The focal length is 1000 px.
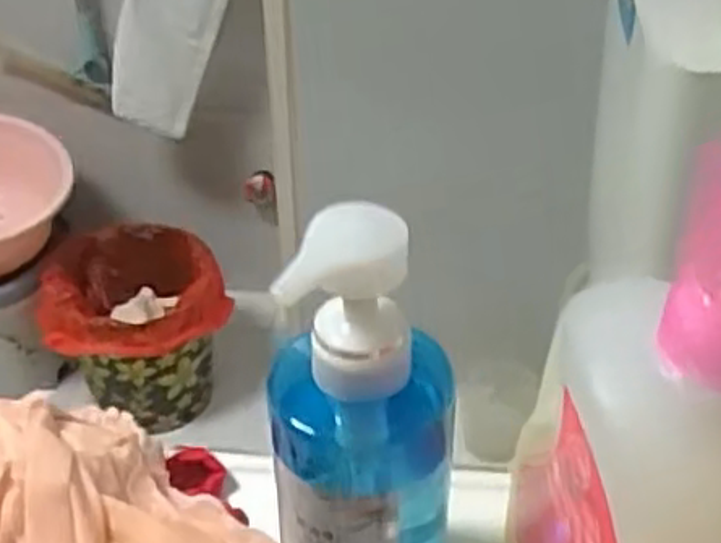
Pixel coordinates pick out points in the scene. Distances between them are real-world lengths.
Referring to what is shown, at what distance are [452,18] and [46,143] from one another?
0.72 meters

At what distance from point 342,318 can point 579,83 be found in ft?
4.61

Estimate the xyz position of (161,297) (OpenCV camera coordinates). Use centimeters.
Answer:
(-33.0, 4.3, 169.1)

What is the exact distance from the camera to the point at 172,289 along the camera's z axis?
170.3cm

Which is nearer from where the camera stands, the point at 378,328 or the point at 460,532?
the point at 378,328

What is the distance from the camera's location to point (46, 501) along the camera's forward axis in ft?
1.29

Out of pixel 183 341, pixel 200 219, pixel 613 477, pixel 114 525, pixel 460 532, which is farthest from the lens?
pixel 200 219

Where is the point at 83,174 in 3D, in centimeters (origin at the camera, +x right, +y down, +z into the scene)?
(-52.5, -18.5, 194.0)

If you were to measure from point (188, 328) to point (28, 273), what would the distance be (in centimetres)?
27.7

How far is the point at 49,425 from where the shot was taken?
16.68 inches

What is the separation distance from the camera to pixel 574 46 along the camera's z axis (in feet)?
5.30

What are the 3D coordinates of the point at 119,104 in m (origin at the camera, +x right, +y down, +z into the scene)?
(-0.401, -0.278, 1.696)

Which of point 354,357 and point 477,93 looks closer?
point 354,357

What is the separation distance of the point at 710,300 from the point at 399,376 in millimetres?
115

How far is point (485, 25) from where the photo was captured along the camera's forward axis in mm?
1575

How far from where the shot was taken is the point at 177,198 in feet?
6.46

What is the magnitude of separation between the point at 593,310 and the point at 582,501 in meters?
0.06

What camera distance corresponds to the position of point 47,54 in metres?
1.75

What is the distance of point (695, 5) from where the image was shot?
79.3 cm

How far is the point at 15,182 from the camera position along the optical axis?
176.5cm

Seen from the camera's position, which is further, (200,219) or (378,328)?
(200,219)

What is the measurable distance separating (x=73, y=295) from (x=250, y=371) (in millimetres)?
443

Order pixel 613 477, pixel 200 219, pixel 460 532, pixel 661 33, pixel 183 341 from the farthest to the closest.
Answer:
1. pixel 200 219
2. pixel 183 341
3. pixel 661 33
4. pixel 460 532
5. pixel 613 477
